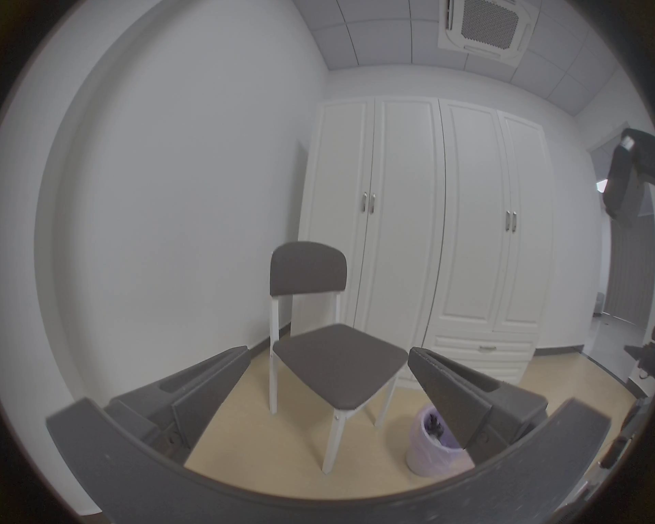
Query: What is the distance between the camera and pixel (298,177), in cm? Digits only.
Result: 133.7
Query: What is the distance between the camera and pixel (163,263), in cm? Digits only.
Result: 52.1
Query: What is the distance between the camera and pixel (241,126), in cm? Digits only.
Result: 73.5
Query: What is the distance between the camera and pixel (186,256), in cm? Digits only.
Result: 61.2
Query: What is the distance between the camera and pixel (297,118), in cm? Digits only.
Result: 115.5
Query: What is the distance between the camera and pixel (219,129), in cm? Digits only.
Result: 62.6
